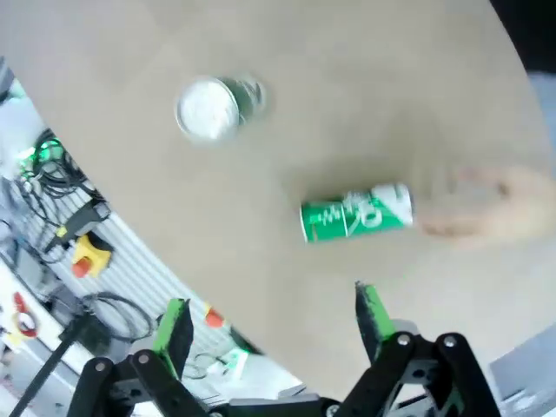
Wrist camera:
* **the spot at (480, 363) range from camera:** 495 mm
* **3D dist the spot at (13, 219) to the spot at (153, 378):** 954 mm
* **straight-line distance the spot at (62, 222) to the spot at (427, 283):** 773 mm
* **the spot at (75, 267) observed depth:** 586 mm
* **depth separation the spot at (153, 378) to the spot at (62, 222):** 546 mm
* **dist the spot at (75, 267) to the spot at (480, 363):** 885 mm
